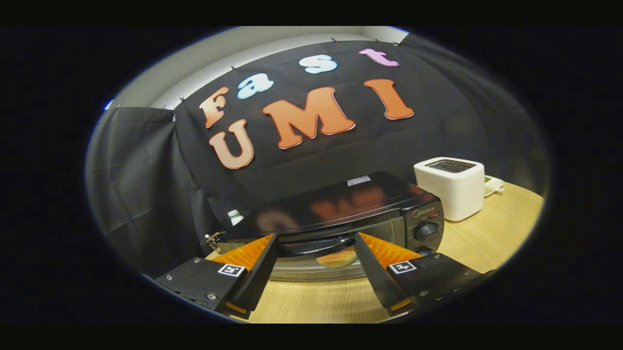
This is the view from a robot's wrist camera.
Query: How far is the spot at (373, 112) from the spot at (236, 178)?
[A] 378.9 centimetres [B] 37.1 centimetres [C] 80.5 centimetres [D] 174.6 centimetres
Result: C
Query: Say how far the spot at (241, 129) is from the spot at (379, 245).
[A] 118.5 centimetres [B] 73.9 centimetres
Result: B
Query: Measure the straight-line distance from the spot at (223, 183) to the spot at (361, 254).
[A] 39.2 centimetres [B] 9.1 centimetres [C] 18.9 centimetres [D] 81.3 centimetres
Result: D
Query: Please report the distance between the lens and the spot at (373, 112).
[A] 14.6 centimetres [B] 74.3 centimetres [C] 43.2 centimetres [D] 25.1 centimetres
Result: C
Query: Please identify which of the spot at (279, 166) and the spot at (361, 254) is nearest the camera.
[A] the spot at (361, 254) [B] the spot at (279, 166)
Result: A
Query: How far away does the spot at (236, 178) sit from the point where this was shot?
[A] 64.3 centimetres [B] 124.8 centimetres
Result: A
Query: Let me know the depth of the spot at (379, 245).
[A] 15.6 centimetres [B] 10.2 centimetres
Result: B
